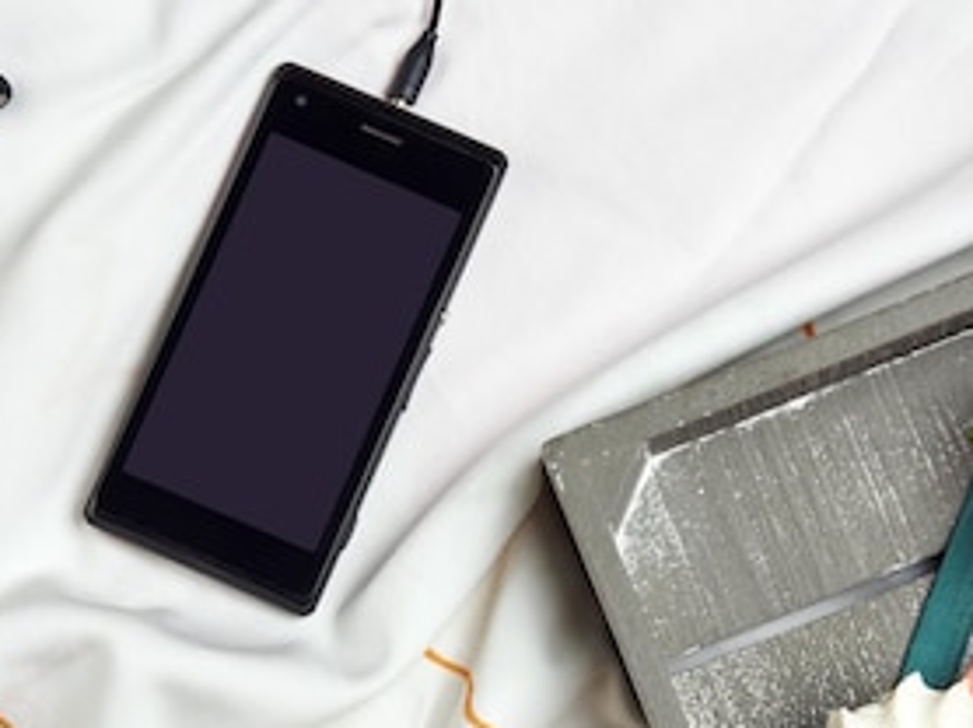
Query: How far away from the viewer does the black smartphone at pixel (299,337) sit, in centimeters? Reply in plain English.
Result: The black smartphone at pixel (299,337) appears at a camera distance of 92.3 cm.
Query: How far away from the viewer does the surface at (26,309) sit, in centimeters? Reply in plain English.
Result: The surface at (26,309) appears at a camera distance of 92.5 cm.
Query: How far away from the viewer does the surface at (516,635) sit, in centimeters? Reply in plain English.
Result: The surface at (516,635) appears at a camera distance of 92.4 cm.
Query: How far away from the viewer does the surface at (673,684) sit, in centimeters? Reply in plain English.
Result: The surface at (673,684) appears at a camera distance of 86.4 cm.
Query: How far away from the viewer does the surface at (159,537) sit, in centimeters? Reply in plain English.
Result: The surface at (159,537) appears at a camera distance of 92.0 cm.
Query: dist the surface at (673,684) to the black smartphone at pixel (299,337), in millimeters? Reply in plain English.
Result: As the crow flies, the surface at (673,684) to the black smartphone at pixel (299,337) is 147 mm.
